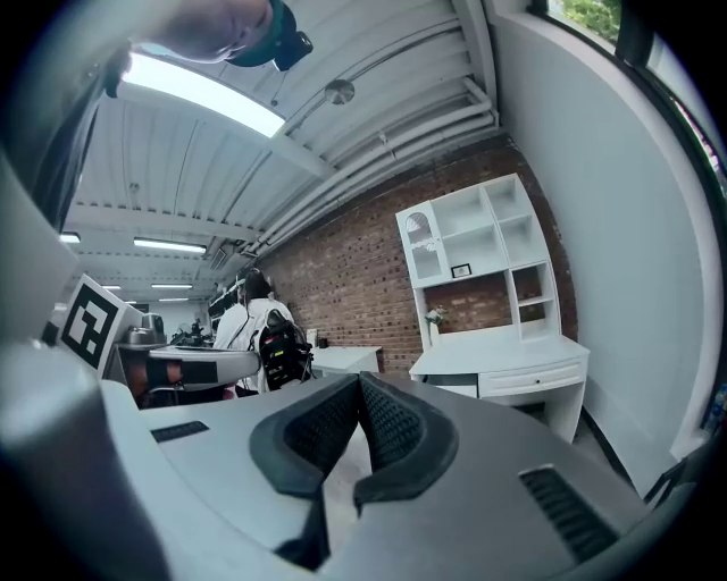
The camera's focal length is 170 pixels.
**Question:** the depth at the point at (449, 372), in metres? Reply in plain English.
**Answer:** The depth is 0.79 metres.

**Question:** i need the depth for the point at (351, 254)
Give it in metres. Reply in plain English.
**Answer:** I'd say 1.98 metres.

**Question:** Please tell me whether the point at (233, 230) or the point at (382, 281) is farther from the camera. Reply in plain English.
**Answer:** That would be the point at (233, 230).

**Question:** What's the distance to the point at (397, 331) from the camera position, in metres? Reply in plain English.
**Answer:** 1.67 metres from the camera.

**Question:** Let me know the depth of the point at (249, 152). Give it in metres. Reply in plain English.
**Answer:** Estimated at 1.30 metres.

